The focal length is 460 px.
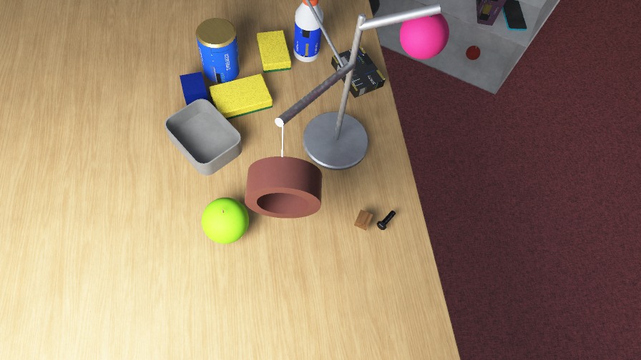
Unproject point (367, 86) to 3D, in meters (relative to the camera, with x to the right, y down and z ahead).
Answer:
(0.095, -0.190, 0.930)

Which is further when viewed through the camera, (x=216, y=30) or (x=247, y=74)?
(x=247, y=74)

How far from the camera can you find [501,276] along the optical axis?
162.0cm

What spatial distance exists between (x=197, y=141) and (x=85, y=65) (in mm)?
296

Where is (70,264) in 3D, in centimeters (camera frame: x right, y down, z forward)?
(-40.7, 13.8, 74.7)

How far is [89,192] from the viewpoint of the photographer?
31.70 inches

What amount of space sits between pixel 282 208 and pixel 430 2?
1.398 m

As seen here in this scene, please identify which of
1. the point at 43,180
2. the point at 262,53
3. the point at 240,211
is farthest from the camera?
the point at 262,53

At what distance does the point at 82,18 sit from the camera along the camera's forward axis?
3.213ft

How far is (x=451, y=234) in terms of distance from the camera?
1676mm

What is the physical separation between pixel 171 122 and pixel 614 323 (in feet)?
5.235

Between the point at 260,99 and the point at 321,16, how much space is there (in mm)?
199

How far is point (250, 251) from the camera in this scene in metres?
0.782

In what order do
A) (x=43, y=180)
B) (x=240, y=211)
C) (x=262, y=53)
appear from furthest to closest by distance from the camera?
(x=262, y=53), (x=43, y=180), (x=240, y=211)

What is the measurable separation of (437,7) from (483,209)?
1284mm

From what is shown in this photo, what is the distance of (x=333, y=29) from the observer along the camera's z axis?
3.361 feet

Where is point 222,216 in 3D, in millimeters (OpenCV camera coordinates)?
(-156, 57, 730)

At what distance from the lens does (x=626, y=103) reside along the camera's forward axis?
2.025 m

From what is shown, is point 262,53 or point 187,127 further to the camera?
point 262,53

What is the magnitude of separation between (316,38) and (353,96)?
0.139 meters

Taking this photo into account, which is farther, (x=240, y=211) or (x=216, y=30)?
(x=216, y=30)

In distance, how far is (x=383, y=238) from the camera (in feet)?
2.663

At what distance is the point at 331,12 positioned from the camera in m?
1.048
